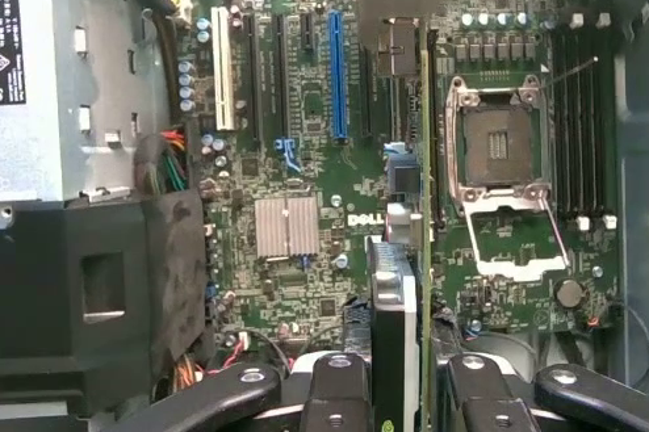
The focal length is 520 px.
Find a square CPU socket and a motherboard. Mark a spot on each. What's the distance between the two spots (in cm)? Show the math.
Square CPU socket: pixel (497, 131), depth ≈ 38.4 cm
Motherboard: pixel (308, 145), depth ≈ 37.9 cm
Gap across the image ≈ 14.0 cm
Depth gap = 38.4 − 37.9 = 0.5 cm
Straight-line distance = √(gap across the image² + depth gap²) = √(14.0² + 0.5²) = 14.0 cm
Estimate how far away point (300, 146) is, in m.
0.379
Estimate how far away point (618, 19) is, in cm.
37.8
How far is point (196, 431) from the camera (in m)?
0.084
